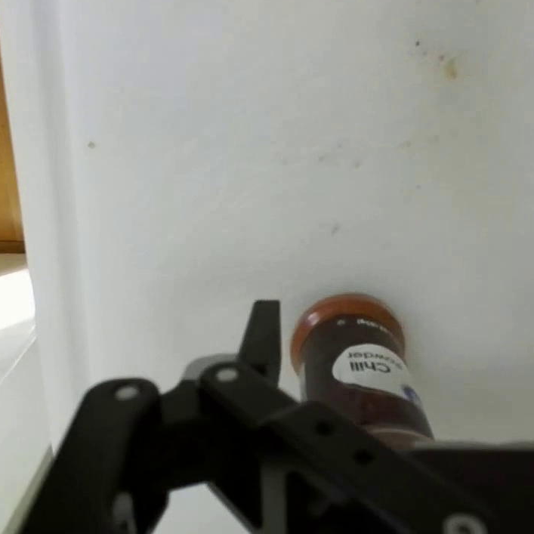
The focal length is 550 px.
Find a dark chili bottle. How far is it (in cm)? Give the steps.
Pixel: (347, 338)
Edge pixels: (302, 390), (404, 361)
Apparent size = √((404 − 302)² + (390 − 361)²) = 106 px
True size ≈ 3.8 cm
Depth = focal length × true size / apparent size = 550 × 3.8 / 106 = 19.7 cm
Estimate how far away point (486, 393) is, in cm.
26.7
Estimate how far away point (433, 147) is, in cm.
21.5
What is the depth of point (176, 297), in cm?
23.4
